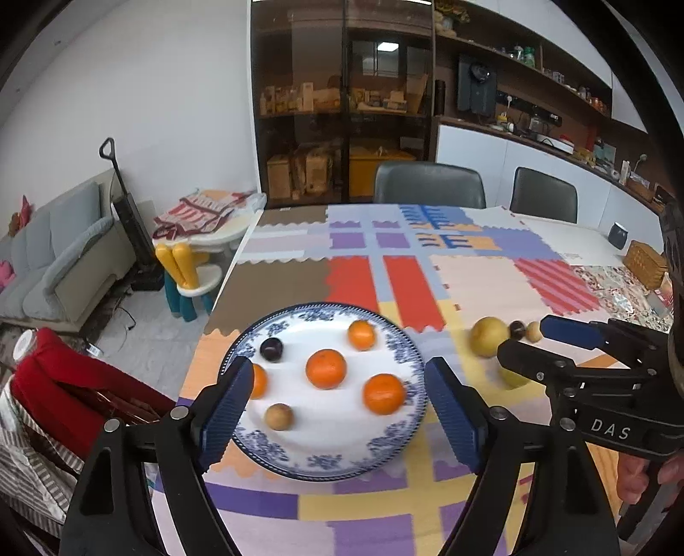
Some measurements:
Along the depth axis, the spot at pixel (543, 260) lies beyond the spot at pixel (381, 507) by 29.7cm.
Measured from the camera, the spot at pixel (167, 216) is 115.3cm away.
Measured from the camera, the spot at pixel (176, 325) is 128.3cm away.
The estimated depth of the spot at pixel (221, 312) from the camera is 34.3cm.
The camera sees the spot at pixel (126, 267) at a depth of 149.4cm.
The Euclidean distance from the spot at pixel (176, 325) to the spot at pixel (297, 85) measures 144.0cm.
